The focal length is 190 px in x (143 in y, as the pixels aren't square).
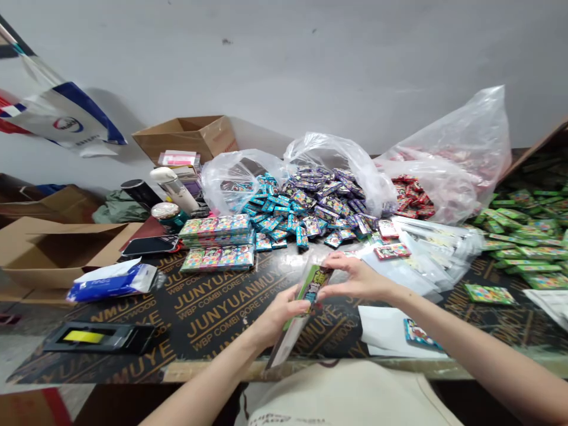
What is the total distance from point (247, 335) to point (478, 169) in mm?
903

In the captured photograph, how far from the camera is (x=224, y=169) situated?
24.47 inches

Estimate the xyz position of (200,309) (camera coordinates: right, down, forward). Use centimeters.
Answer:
(-19.6, 30.2, 45.3)

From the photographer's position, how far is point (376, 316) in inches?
15.48

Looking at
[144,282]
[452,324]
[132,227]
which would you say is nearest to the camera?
[452,324]

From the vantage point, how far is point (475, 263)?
1.640 ft

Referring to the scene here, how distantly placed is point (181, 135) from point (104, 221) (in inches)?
44.97

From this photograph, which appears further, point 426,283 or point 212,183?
point 212,183

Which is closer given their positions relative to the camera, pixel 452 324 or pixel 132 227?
pixel 452 324

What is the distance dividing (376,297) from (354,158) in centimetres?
54.4

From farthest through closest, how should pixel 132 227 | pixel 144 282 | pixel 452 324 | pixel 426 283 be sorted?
pixel 132 227
pixel 144 282
pixel 426 283
pixel 452 324

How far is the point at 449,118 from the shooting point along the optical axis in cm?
62.3

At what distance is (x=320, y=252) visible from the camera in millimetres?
560

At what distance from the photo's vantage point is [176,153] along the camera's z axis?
2.510 feet

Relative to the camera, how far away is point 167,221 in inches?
24.10

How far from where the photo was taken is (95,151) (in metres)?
1.165

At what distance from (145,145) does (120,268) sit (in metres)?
0.611

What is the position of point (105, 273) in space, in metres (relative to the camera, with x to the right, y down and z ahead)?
(-0.446, 0.198, 0.485)

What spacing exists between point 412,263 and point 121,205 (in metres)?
1.689

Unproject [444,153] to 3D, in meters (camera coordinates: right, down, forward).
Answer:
(0.629, -0.311, 0.696)

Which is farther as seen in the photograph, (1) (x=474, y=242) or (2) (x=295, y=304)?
(1) (x=474, y=242)

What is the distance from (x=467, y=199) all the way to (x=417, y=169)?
18.8 cm

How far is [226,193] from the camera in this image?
602mm
